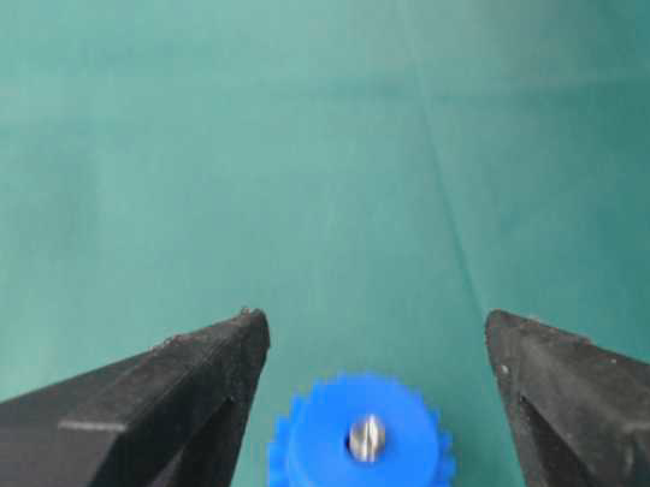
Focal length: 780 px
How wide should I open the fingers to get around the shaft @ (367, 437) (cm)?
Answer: 1.2 cm
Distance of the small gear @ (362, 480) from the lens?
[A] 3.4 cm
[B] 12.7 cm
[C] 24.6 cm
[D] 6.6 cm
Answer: C
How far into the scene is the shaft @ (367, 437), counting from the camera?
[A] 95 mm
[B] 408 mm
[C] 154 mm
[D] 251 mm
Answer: D
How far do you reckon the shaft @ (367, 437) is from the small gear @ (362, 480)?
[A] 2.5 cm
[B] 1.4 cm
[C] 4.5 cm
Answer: B
